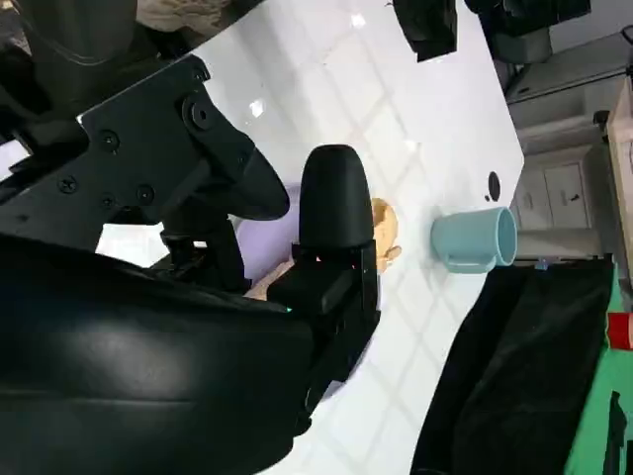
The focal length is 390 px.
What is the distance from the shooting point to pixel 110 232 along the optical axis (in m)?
0.275

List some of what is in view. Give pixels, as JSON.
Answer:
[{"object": "mug", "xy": [478, 240]}]

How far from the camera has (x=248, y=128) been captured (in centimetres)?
34.8

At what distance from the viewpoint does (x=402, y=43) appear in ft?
1.820
